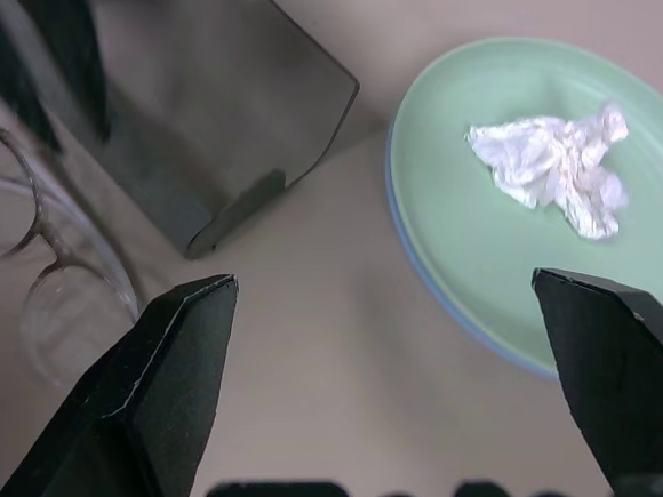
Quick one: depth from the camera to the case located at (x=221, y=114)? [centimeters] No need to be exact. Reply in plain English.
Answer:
Looking through the camera, the case located at (x=221, y=114) is about 22 cm away.
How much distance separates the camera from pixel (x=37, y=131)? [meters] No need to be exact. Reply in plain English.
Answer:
In camera coordinates, pixel (x=37, y=131) has a depth of 0.14 m.
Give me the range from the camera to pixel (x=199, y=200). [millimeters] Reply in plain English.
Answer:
The range from the camera to pixel (x=199, y=200) is 175 mm.
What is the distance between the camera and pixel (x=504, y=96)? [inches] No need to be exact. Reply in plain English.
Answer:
Along the camera's viewing axis, pixel (x=504, y=96) is 9 in out.
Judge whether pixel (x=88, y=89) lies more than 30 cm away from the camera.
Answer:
no
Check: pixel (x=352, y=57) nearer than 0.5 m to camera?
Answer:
yes
